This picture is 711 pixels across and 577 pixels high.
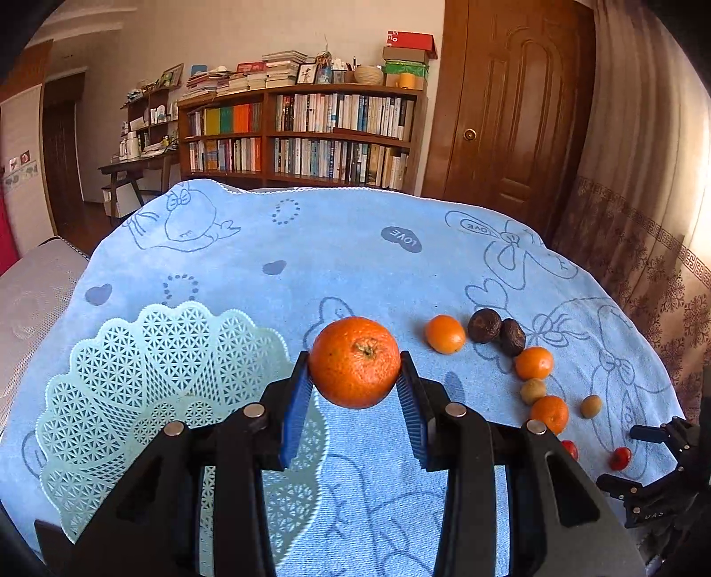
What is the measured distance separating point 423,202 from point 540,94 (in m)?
1.22

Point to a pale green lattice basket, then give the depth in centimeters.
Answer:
(147, 355), 18.2 centimeters

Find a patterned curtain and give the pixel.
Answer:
[645,249]

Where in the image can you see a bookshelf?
[302,133]

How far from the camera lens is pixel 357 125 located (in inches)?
46.69

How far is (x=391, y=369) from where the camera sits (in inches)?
4.11

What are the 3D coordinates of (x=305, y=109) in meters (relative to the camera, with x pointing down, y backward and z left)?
(-0.967, -1.213, 0.251)

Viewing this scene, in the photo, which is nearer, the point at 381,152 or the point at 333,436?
the point at 333,436

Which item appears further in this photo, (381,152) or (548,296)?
(381,152)

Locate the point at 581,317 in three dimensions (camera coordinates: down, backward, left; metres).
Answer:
(0.042, -0.317, -0.360)

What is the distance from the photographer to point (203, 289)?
0.942ft

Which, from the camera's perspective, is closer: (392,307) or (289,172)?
(392,307)

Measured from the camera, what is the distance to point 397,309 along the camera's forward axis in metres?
0.30

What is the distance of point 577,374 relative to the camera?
236mm

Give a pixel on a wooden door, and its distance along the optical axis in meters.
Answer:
(511, 111), 1.009 meters

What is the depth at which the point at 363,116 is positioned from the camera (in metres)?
1.15

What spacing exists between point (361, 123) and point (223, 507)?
1.44m

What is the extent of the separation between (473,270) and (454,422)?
0.36m

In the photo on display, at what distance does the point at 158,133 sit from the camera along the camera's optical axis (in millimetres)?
1644

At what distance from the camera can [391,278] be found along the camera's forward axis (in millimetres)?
347

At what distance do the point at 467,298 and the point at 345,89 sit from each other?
4.086 feet
